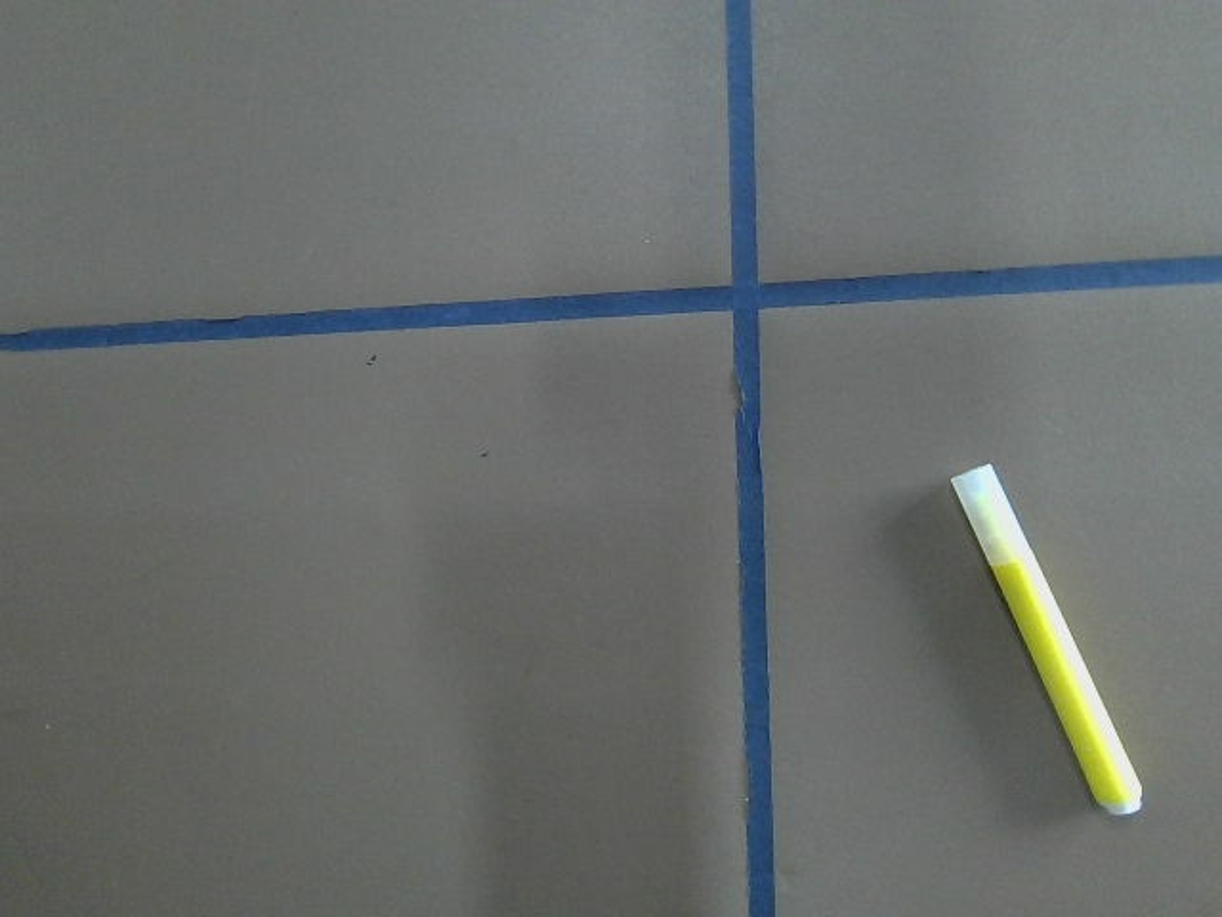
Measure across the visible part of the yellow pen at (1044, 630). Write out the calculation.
True size ≈ 13.3 cm
Edges: (972, 471), (1127, 813)
Size in the image = sqrt((1127 - 972)^2 + (813 - 471)^2) = 375 px
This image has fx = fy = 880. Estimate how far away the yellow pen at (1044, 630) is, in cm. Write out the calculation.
Distance from the camera = focal length * true size / size in the image = 880 * 13.3 / 375 = 31.2 cm
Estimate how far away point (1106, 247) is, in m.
0.33
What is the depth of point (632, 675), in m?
0.35
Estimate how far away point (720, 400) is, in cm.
35.4
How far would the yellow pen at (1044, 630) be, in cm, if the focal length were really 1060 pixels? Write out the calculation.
Distance from the camera = focal length * true size / size in the image = 1060 * 13.3 / 375 = 37.6 cm
